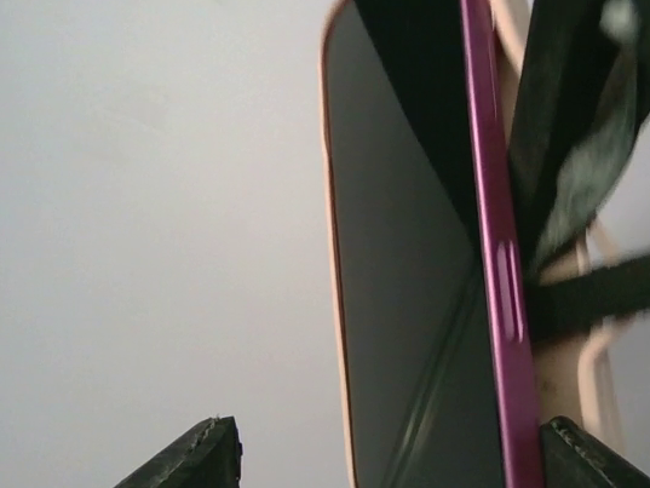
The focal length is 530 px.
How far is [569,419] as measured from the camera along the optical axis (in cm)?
8.1

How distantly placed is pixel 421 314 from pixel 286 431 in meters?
0.392

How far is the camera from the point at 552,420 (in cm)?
8.3

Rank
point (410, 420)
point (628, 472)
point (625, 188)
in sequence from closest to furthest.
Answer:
point (628, 472)
point (410, 420)
point (625, 188)

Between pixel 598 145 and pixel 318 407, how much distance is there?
0.412 meters

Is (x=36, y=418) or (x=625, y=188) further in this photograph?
(x=36, y=418)

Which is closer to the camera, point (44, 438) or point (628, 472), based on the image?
point (628, 472)

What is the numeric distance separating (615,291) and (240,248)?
0.415m

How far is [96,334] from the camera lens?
20.15 inches

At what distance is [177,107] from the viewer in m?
0.491

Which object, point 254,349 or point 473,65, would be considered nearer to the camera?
point 473,65

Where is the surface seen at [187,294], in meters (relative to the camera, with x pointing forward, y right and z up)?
(0.490, -0.124, -0.047)

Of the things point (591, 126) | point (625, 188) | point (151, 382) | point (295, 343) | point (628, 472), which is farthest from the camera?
point (151, 382)

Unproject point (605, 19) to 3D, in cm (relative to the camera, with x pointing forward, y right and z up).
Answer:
(7.2, 4.0, 3.2)

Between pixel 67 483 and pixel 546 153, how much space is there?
0.580 m

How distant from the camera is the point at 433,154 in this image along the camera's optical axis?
0.108 metres

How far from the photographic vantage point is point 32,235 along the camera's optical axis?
1.721 feet

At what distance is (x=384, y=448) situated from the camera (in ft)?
0.430

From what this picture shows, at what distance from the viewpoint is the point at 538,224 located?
93 millimetres

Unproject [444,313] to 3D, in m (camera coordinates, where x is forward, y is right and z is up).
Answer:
(0.106, 0.025, -0.014)

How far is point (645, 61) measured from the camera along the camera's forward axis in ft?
0.223

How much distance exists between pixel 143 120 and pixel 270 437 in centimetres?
31.1

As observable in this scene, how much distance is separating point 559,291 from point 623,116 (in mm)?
32
